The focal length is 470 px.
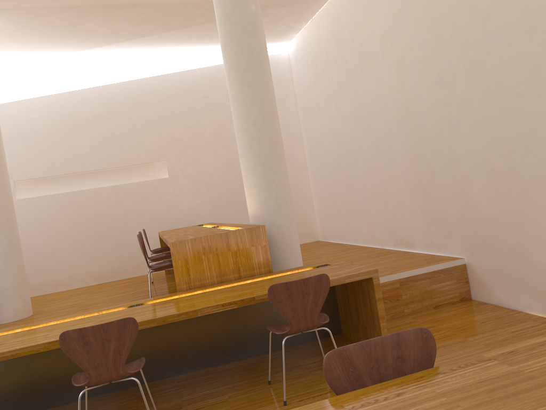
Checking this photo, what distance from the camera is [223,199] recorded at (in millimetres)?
7381

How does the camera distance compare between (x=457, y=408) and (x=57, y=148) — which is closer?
(x=457, y=408)

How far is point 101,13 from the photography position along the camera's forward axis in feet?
17.8

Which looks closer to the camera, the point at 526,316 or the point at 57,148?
the point at 526,316

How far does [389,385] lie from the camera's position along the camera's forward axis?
135 centimetres

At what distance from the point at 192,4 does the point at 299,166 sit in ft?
10.2

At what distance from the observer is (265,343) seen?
370cm

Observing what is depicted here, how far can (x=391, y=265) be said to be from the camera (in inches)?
176

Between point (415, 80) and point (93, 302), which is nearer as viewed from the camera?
point (415, 80)

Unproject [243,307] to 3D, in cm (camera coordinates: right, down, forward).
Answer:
(-23, 79, 366)

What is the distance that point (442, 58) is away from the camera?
409 cm

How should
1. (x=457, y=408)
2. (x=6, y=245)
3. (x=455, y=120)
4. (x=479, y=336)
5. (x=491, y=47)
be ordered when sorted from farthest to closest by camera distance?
(x=6, y=245), (x=455, y=120), (x=491, y=47), (x=479, y=336), (x=457, y=408)

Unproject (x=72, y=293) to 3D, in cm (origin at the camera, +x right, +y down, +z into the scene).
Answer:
(-268, 118, 631)

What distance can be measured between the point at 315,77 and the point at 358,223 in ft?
7.33

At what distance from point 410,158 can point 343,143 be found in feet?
5.19

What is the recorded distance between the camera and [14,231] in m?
5.01

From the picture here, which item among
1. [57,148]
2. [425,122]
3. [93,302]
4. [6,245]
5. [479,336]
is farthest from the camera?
[57,148]

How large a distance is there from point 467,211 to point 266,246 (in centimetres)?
179

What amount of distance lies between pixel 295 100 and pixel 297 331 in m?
5.52

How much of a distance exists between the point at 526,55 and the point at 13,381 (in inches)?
164

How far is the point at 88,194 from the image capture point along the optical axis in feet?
22.5

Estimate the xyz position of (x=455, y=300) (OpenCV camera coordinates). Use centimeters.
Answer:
(162, 85, 419)

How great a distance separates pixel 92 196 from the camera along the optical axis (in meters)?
6.88
